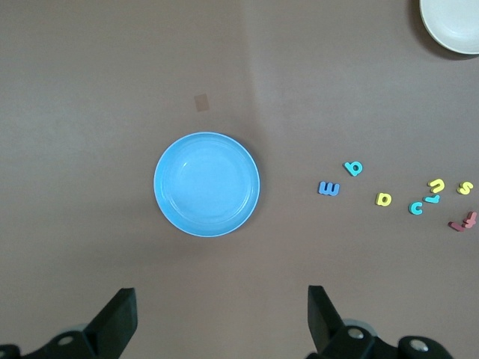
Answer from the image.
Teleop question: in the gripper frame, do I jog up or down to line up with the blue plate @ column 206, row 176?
up
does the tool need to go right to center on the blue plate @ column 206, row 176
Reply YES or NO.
NO
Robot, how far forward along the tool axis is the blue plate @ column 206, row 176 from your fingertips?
approximately 40 cm
